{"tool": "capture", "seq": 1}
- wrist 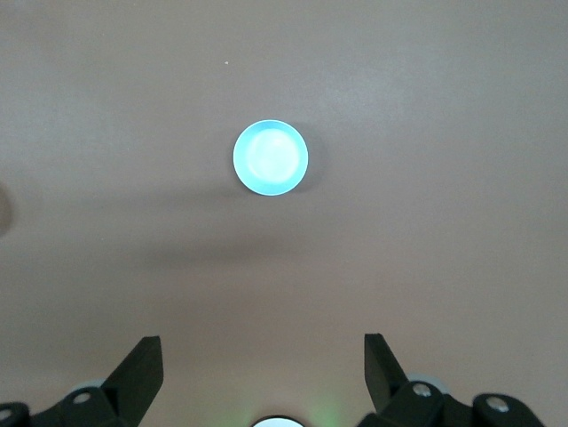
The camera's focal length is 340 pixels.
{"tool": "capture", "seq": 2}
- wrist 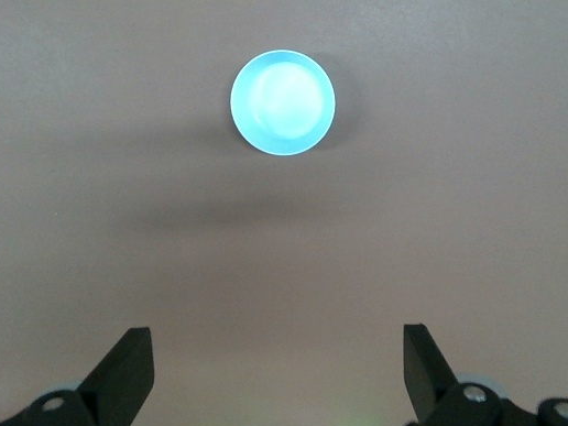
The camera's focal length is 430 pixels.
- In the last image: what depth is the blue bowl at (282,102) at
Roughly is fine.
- Approx. 53cm
